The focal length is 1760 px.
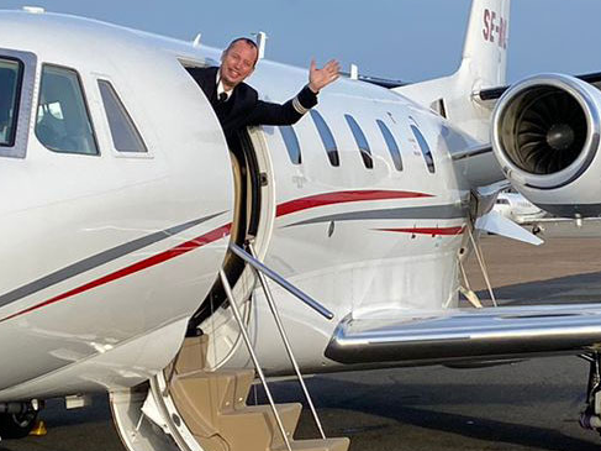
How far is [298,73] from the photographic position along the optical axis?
10660 mm

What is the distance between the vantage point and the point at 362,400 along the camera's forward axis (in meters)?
12.8

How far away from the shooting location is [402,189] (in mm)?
10389

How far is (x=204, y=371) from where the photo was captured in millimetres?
7895

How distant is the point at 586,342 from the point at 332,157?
161 cm

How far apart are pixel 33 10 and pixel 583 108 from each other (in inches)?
171

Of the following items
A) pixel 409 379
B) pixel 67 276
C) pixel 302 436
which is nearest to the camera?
pixel 67 276

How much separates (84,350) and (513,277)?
26.9 m

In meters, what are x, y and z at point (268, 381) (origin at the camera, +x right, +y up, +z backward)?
(-0.16, -0.80, -9.10)

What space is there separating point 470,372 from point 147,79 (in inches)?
310

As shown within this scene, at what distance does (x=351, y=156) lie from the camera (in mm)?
9442

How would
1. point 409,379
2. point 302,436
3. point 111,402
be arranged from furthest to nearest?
point 409,379, point 302,436, point 111,402

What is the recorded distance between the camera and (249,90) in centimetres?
780

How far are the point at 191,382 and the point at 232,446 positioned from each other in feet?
1.19

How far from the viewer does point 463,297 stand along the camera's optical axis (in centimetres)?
1273

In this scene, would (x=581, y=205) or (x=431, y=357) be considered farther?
(x=581, y=205)

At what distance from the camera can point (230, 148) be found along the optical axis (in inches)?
306

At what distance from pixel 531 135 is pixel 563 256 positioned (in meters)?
35.0

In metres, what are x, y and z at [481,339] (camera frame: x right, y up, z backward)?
(0.88, -0.55, -8.54)

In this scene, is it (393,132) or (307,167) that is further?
(393,132)

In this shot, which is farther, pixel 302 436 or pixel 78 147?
pixel 302 436

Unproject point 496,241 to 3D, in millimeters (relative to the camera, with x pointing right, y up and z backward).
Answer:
(6299, -515, -56261)

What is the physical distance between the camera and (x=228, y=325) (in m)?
8.07
